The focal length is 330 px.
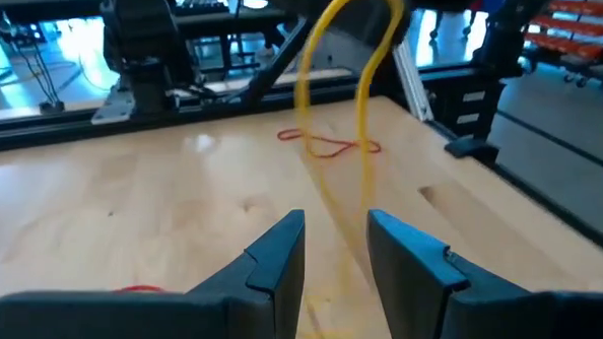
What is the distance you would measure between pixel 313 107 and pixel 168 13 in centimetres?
23.5

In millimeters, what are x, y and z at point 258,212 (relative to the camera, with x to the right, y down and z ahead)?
(-40, 40, 306)

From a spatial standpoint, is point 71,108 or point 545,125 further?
point 545,125

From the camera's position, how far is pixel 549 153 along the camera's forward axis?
187.3 cm

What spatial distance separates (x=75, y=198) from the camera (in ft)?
1.116

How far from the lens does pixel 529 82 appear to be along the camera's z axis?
2.881 meters

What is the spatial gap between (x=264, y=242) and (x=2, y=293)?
0.911ft

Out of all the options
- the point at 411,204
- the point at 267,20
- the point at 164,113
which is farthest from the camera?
the point at 267,20

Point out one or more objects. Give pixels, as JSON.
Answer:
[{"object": "yellow rubber band", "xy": [363, 98]}]

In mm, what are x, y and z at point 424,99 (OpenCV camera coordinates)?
(176, -99, 467)

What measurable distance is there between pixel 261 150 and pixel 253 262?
0.342m

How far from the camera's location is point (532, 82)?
2.877 meters

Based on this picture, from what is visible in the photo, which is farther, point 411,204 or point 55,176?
point 55,176

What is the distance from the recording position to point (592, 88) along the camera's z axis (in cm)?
268.9

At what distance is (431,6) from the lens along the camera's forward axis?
0.602 feet

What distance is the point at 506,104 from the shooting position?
2.517 m

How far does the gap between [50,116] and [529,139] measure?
7.770 ft

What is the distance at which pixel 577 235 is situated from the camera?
26.0 centimetres
